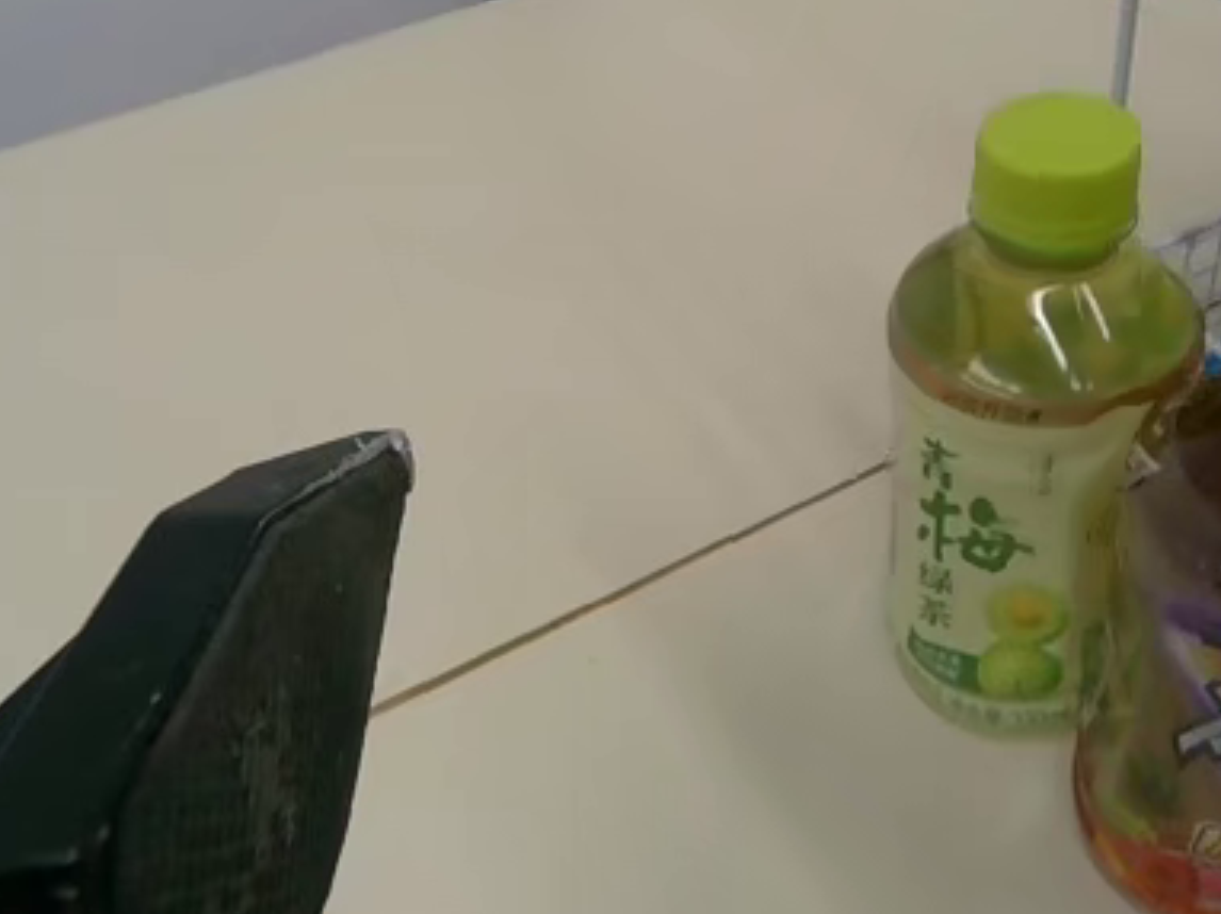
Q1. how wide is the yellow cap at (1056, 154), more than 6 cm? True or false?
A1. false

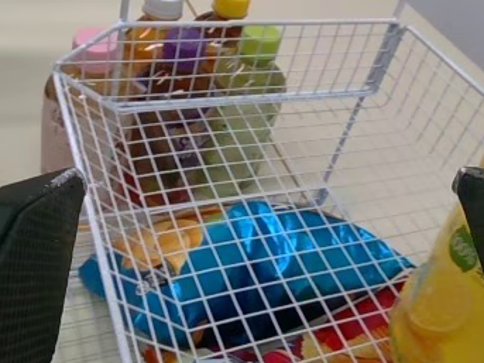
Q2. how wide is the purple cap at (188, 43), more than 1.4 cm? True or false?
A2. true

